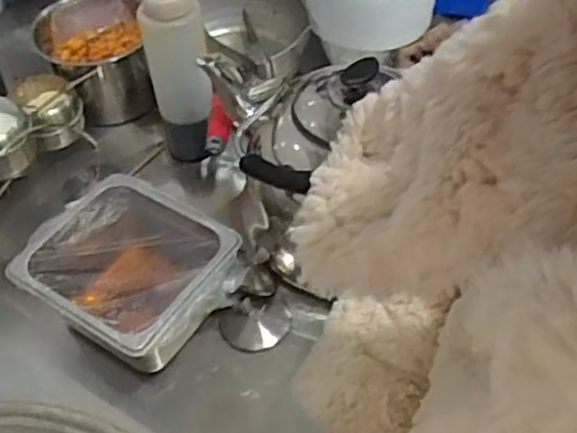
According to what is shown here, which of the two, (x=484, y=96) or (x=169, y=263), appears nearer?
(x=484, y=96)

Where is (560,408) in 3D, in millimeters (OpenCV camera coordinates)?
(50, 35, 122)

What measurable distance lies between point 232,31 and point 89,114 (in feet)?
0.857

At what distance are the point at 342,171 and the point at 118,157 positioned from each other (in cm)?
64.6

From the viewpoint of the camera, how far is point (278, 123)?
687 millimetres

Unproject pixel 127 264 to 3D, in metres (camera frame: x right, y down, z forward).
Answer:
(-0.154, 0.046, 0.631)

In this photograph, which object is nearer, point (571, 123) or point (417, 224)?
point (571, 123)

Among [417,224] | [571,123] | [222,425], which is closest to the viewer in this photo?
[571,123]

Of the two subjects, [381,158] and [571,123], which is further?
[381,158]

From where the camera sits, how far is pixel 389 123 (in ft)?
0.865

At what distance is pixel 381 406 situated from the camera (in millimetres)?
393

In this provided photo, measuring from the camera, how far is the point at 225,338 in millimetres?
676

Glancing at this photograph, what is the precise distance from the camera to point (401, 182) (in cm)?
25.1

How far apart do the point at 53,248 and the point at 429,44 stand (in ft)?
1.810

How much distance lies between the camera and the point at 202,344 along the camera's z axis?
66.9 cm

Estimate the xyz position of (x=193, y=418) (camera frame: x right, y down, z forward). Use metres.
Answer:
(-0.092, 0.195, 0.631)

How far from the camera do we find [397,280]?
0.239m

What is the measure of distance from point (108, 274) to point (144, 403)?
0.132 m

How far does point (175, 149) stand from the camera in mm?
869

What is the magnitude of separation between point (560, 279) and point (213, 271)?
1.657 ft

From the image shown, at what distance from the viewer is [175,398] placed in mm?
637

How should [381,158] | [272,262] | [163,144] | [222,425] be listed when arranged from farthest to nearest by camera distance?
1. [163,144]
2. [272,262]
3. [222,425]
4. [381,158]

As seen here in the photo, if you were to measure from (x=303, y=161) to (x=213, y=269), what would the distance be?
0.533ft
